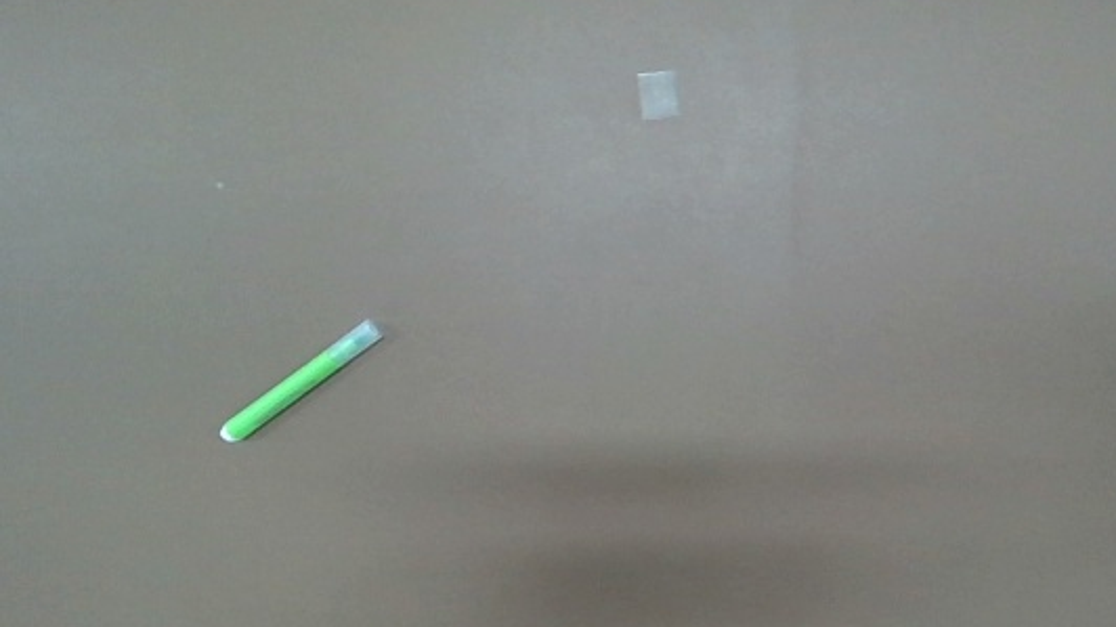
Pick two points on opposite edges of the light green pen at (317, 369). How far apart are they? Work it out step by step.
Actual size ≈ 13.5 cm
Edges: (222, 439), (375, 328)
Size in pixels = √((375 − 222)² + (439 − 328)²) = 189 px
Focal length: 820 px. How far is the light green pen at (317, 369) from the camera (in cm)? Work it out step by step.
Depth = focal length × actual size ÷ size in pixels = 820 × 13.5 ÷ 189 = 58.6 cm
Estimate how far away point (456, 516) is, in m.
0.578
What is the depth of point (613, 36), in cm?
52.7
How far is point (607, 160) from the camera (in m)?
0.539
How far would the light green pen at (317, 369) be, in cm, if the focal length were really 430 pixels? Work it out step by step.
Depth = focal length × actual size ÷ size in pixels = 430 × 13.5 ÷ 189 = 30.7 cm
